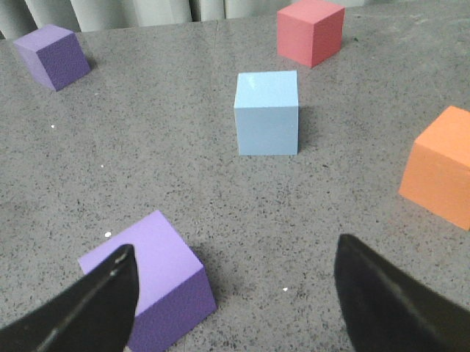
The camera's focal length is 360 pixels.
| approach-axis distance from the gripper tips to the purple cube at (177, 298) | 0.08 m |
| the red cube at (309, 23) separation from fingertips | 0.40 m |
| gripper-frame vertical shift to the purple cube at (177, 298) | 0.08 m down |
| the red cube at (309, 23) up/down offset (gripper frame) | 0.08 m up |
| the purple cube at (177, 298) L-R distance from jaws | 0.04 m to the left |
